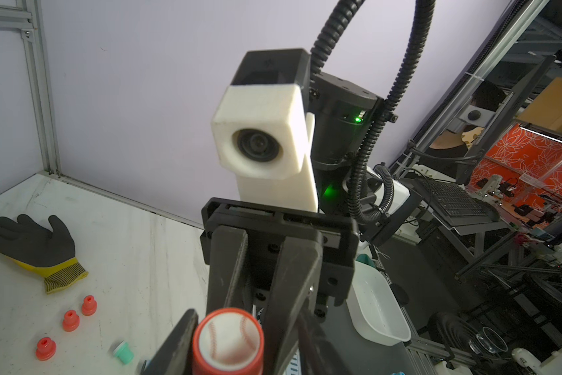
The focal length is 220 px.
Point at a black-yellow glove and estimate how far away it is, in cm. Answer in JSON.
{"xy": [41, 250], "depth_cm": 50.4}
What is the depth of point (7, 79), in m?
0.532
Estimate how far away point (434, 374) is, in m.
0.649
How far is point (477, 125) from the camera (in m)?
0.547
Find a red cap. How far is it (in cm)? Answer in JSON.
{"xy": [45, 348], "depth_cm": 37.9}
